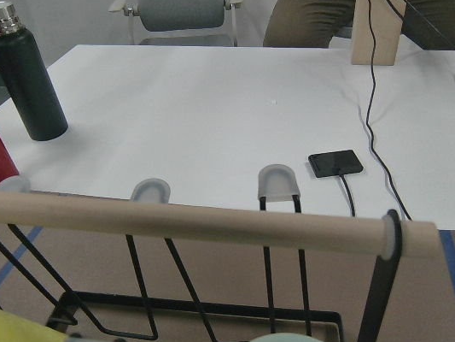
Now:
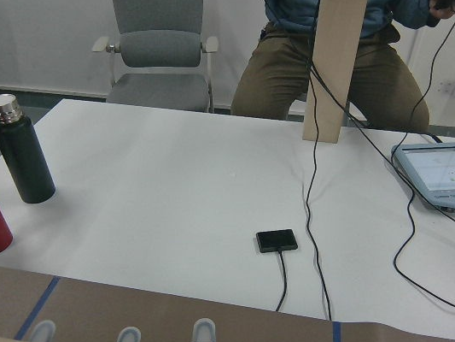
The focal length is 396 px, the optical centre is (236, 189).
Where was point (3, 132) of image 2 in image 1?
[0, 47]
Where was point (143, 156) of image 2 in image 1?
[167, 89]
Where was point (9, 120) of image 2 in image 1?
[6, 30]
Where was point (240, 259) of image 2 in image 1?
hidden
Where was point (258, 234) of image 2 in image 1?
[311, 157]
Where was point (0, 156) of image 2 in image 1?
[7, 97]
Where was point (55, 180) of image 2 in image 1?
[68, 118]
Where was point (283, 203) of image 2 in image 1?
[338, 126]
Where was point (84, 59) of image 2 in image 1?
[102, 31]
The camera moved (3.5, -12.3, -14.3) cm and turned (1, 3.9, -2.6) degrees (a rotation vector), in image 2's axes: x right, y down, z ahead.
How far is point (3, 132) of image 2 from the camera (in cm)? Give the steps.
In image 1: (0, 47)
Lens distortion: small
Without the rotation = (0, 47) rotated by (-1, -3.9, 2.6) degrees = (-29, 37)
Disparity in y = 37 − 132 = -95 px
Pixels from centre = 37 − 189 = -152 px
Depth = (focal length × move down − pixels from centre × move ahead) / disparity = (396 × (-12.3) − (-152) × (-14.3)) / (-95) = (-4870.8 − 2173.6) / (-95) = -7044.4 / (-95) = 74.2 cm
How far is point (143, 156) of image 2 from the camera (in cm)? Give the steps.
In image 1: (167, 89)
Lens distortion: small
Without the rotation = (167, 89) rotated by (-1, -3.9, 2.6) degrees = (144, 91)
Disparity in y = 91 − 156 = -65 px
Pixels from centre = 91 − 189 = -98 px
Depth = (focal length × move down − pixels from centre × move ahead) / disparity = (396 × (-12.3) − (-98) × (-14.3)) / (-65) = (-4870.8 − 1401.4) / (-65) = -6272.2 / (-65) = 96.5 cm
